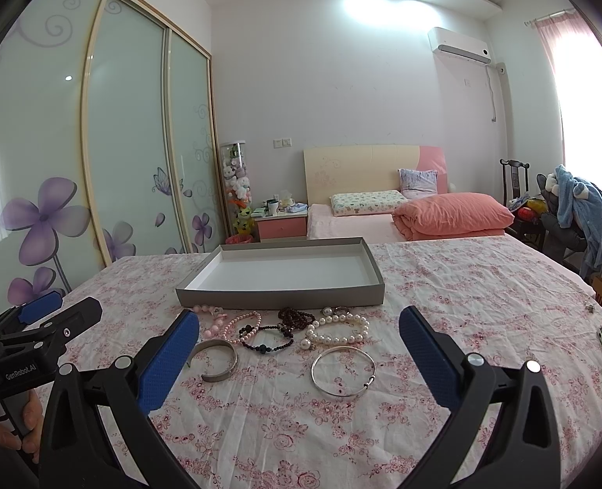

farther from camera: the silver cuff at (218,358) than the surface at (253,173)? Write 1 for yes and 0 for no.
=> 0
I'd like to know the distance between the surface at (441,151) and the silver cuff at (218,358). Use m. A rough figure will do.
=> 2.7 m
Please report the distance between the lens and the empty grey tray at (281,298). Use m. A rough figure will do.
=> 0.3 m
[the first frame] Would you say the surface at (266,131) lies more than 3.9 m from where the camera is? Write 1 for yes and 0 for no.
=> 0
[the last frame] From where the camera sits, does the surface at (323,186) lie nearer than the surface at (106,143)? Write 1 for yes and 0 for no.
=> 0
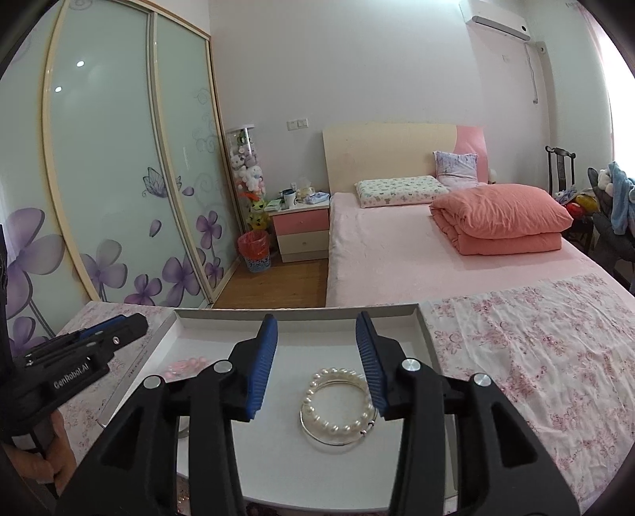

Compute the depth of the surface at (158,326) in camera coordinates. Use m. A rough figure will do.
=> 0.3 m
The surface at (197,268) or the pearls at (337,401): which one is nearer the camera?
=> the pearls at (337,401)
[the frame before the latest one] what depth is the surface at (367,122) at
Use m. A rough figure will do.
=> 2.1 m
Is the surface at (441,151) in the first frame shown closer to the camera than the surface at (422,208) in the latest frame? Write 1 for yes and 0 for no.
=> 0
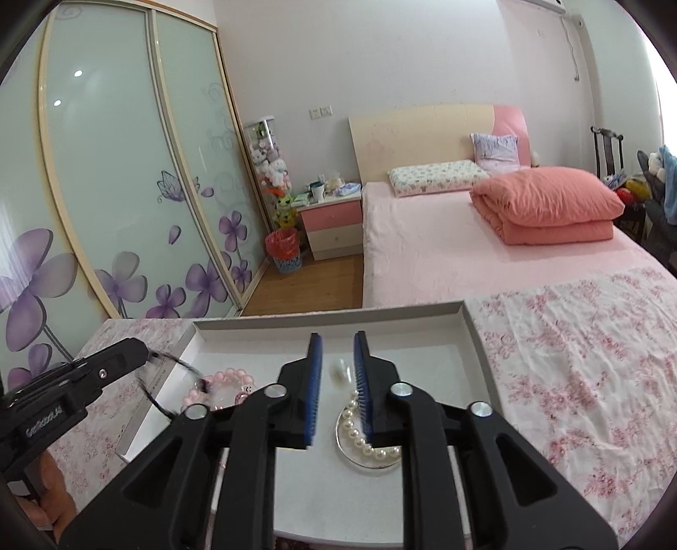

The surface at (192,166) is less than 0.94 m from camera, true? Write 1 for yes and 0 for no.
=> 0
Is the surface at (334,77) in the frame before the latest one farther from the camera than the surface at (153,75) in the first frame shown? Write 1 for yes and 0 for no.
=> 1
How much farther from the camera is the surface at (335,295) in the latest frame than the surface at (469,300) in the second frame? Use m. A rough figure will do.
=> 1.3 m
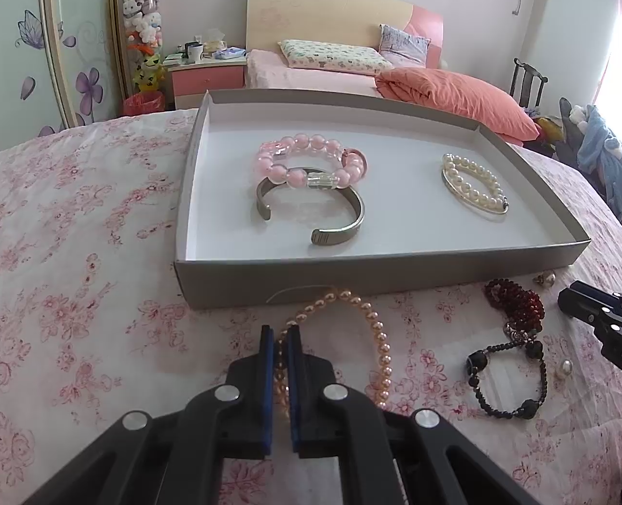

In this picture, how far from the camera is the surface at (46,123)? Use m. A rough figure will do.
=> 0.8 m
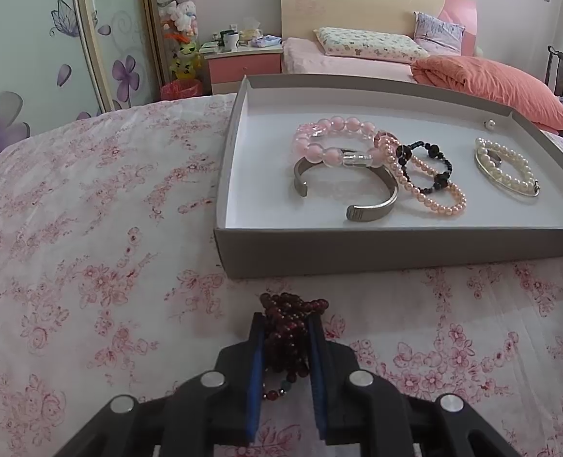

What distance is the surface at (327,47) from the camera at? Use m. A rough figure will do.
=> 1.5 m
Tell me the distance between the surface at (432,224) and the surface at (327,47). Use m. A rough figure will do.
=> 1.7 m
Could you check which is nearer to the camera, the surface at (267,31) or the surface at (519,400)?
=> the surface at (519,400)
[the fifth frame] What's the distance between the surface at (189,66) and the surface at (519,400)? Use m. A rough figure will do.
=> 2.1 m
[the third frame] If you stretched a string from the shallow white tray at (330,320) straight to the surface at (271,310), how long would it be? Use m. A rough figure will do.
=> 1.4 m
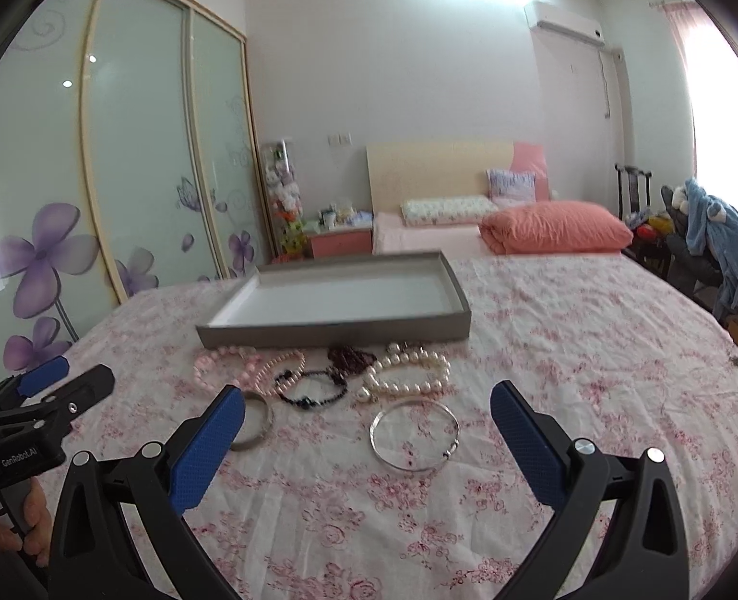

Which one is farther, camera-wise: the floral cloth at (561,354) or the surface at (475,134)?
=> the surface at (475,134)
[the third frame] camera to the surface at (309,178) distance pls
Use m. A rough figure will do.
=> 2.1 m
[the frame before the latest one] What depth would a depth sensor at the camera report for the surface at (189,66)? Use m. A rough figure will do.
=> 1.7 m
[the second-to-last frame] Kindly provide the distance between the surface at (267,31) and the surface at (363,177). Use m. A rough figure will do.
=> 2.0 m
